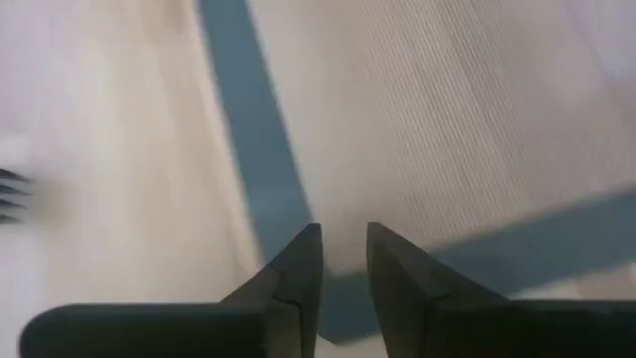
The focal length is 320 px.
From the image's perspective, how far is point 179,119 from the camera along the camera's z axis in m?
0.151

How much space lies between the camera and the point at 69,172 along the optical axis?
0.153 meters

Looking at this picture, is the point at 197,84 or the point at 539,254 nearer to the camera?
the point at 539,254

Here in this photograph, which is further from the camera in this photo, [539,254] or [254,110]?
[254,110]

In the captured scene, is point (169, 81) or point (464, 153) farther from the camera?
point (169, 81)

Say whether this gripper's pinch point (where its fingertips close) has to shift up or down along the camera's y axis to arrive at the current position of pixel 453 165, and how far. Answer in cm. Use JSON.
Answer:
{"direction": "up", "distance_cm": 2.5}

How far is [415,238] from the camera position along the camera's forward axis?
0.129m

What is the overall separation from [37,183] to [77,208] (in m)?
0.026

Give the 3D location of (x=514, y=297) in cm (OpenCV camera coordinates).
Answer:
(7.5, 4.4, 12.1)

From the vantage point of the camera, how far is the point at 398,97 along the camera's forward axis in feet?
0.457

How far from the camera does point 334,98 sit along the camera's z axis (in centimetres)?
14.3

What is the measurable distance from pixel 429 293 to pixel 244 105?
0.116m

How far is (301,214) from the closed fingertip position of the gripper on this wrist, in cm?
3.2

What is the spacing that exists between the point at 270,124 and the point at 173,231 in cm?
6.4

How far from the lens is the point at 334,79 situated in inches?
5.68

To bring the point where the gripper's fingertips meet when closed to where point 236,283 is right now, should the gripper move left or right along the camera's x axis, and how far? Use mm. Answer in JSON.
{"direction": "left", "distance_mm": 44}

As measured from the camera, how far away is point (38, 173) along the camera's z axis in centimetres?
15.5

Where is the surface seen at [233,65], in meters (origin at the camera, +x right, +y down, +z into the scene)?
(-0.039, -0.055, 0.152)

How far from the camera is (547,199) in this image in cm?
12.5

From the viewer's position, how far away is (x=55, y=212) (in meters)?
0.151

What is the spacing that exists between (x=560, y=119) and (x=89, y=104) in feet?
0.700

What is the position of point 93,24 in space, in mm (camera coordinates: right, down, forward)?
(-115, -82, 165)

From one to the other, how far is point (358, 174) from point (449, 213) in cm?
4.0

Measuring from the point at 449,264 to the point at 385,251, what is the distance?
0.057 m

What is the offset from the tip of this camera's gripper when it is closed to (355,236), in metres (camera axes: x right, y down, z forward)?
(0.006, 0.004, 0.023)
